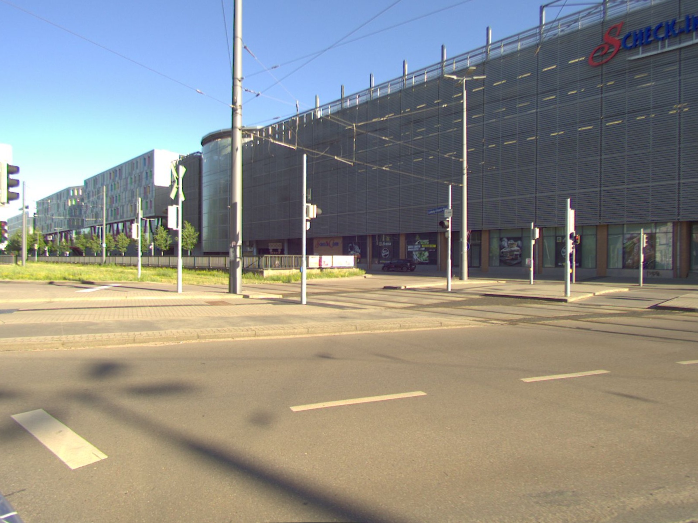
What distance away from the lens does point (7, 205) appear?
8.59m

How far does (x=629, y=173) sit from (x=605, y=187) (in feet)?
6.37

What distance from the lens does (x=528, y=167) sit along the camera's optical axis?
4358cm

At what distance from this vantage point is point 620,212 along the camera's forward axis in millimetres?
38481

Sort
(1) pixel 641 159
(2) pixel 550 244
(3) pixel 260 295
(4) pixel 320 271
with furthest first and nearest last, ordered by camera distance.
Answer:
1. (2) pixel 550 244
2. (1) pixel 641 159
3. (4) pixel 320 271
4. (3) pixel 260 295

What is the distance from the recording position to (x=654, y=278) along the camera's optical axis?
33803 mm

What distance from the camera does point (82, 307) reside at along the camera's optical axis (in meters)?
8.28

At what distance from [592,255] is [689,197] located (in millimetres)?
8003

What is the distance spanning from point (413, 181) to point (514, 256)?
48.0 ft

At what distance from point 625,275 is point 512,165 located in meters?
14.5

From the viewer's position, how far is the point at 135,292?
11004 mm

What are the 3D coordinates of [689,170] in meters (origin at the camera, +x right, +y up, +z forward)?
(26.13, 6.85, 35.55)

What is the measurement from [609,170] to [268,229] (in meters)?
49.0

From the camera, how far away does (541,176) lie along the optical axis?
42.8 m

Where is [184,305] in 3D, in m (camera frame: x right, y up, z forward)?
(-3.50, -0.91, 9.02)

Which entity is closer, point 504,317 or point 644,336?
point 644,336

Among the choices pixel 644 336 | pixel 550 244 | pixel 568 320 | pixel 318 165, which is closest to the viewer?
pixel 644 336

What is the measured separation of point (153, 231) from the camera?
77006mm

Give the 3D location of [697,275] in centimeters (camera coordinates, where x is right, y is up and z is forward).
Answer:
(2701, -102, 3595)

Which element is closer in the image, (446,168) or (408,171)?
(446,168)

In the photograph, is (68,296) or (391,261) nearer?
(68,296)

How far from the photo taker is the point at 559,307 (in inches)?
476

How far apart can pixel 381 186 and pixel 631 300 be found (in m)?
43.0
